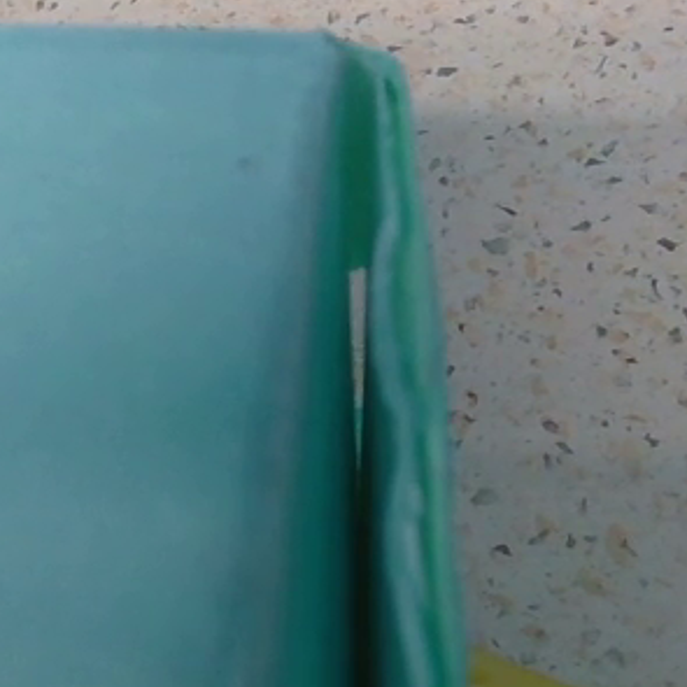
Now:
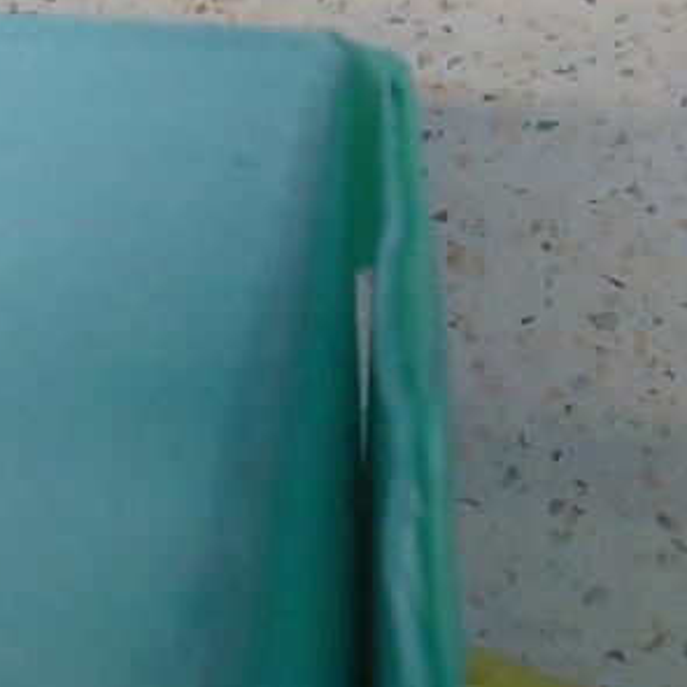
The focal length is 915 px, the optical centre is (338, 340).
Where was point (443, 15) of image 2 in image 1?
out of view
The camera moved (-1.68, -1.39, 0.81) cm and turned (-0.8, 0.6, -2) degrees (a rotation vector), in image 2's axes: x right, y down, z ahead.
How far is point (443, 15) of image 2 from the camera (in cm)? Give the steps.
Same point in image 1: out of view, so can't triangulate
Estimated depth ≈ 17.5 cm
